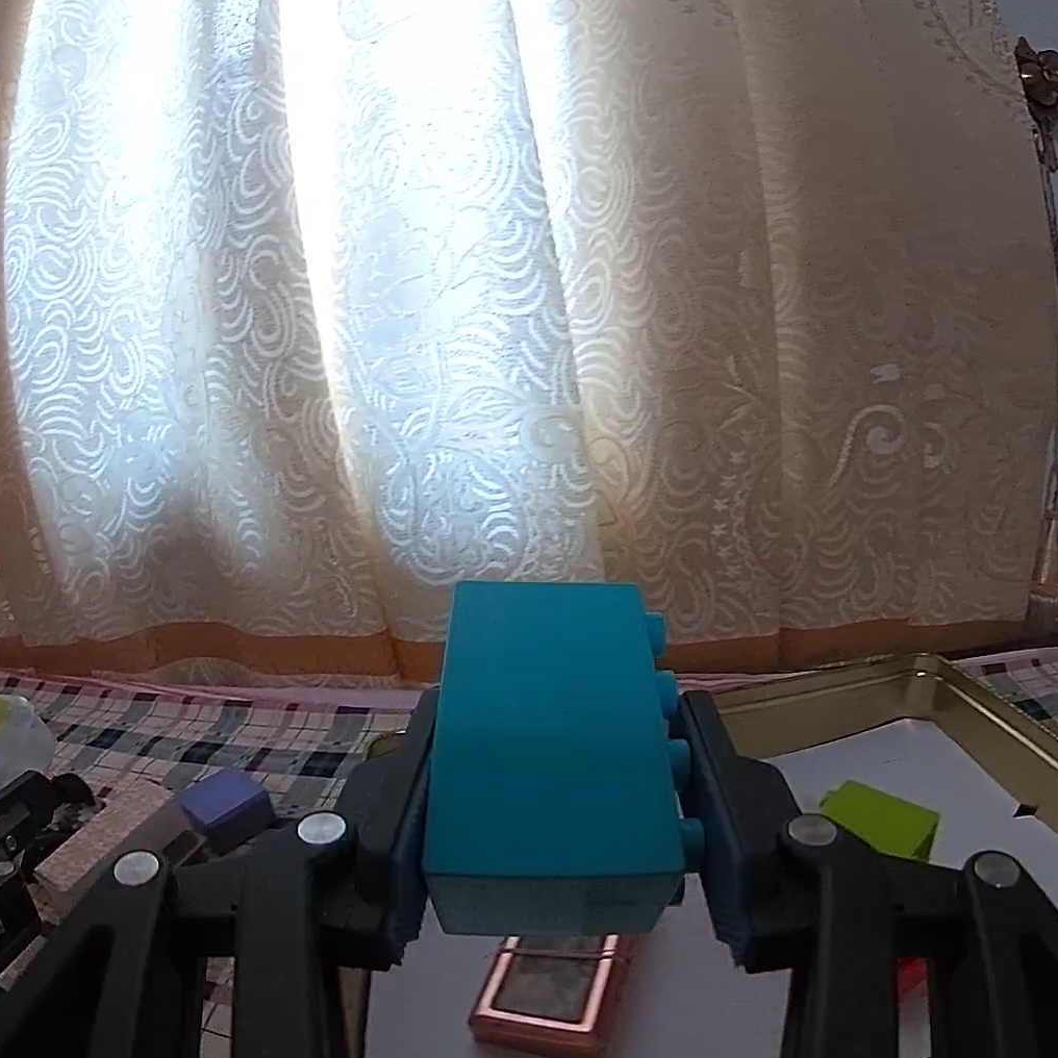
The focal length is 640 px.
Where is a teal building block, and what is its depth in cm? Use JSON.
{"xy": [551, 785], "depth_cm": 9.3}
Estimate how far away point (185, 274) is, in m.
0.338
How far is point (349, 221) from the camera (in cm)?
31.8
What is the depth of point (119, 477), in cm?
38.8
